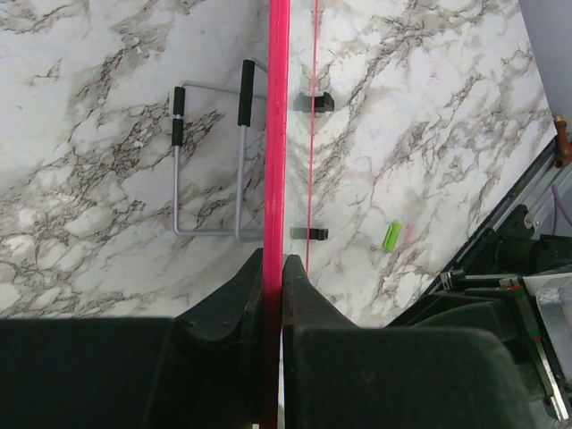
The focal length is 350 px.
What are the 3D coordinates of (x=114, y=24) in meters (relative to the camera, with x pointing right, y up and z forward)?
(-0.157, 0.175, 0.313)

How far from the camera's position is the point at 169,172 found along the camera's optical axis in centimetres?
34.6

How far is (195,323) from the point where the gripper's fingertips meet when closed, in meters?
0.078

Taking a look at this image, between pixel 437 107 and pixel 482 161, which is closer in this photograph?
pixel 437 107

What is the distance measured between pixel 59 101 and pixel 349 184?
12.68 inches

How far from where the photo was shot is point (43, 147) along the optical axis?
297mm

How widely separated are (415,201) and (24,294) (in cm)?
47.3

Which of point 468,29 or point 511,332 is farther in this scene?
point 468,29

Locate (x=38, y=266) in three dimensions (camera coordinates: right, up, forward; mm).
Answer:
(-218, -42, 303)

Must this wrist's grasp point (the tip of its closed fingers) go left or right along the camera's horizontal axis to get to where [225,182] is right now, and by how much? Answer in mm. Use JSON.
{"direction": "left", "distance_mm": 60}

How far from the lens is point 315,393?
0.099ft

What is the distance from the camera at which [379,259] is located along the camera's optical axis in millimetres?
487

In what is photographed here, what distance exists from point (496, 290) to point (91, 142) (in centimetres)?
34.0

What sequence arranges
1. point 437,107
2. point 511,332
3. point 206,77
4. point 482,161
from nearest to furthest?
point 511,332
point 206,77
point 437,107
point 482,161

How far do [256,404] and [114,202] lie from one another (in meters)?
0.291

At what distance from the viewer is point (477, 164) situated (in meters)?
0.571

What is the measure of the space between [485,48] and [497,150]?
0.166 meters

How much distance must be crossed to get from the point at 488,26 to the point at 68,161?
2.056ft

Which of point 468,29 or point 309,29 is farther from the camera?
point 468,29

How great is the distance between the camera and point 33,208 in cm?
29.8

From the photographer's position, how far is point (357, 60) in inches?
17.36

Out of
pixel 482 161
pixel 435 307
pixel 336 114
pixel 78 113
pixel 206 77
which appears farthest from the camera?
pixel 482 161

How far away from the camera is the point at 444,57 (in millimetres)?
514

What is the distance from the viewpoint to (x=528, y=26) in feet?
1.996

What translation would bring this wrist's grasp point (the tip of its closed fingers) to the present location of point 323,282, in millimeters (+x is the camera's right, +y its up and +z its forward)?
(52, -63, 298)

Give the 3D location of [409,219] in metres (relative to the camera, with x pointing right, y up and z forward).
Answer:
(0.176, -0.001, 0.508)

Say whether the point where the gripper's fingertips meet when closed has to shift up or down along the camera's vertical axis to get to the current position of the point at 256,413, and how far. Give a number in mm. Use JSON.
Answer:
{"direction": "down", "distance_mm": 31}
